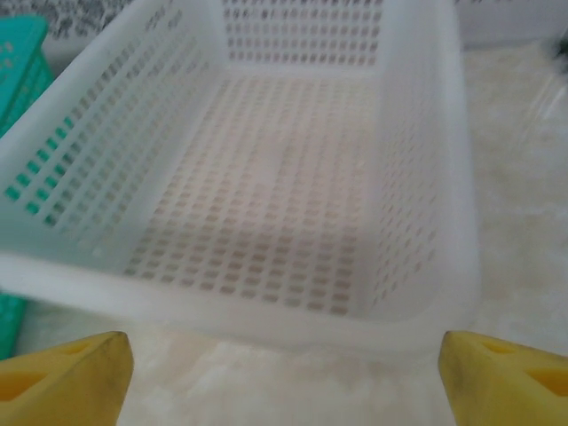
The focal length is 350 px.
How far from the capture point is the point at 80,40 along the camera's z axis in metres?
0.444

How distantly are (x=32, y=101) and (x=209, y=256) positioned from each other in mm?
191

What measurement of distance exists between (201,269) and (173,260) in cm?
2.4

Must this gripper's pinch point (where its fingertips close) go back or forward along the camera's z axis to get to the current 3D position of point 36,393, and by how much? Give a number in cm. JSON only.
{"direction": "back", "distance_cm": 3.1}

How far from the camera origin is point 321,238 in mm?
267

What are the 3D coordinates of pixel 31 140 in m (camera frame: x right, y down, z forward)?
(-0.157, -0.047, 0.214)

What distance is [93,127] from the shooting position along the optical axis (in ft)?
0.839

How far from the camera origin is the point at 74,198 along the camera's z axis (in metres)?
0.241

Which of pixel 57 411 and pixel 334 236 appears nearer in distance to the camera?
pixel 57 411

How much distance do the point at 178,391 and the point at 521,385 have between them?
0.684 feet

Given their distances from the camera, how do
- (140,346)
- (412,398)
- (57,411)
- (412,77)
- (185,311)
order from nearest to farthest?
(57,411), (185,311), (412,398), (140,346), (412,77)

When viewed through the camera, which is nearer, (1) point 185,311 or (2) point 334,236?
(1) point 185,311

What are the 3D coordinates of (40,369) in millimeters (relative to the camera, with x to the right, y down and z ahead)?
(-50, 31, 71)

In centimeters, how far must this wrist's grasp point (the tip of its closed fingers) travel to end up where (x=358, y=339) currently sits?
4.3

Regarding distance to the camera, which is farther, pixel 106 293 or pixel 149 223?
pixel 149 223

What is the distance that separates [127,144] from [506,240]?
304 mm

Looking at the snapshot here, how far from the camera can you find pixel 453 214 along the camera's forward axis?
0.152m

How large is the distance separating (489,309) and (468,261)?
0.120m

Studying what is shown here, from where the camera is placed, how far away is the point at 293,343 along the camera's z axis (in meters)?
0.130

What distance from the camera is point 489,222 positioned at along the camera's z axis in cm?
26.7

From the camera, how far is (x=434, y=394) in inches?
8.06

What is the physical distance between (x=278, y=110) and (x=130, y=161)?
15.3cm

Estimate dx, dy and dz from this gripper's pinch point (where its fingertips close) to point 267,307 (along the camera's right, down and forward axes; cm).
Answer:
(-0.7, 0.0, 4.4)

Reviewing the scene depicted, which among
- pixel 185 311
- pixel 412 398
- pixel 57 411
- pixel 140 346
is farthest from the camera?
pixel 140 346

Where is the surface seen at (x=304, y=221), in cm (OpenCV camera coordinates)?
(1.6, 0.4, 27.7)

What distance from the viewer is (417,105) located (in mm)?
242

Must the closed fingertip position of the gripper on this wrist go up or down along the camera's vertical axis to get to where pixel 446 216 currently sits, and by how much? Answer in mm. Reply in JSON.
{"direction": "up", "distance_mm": 35}
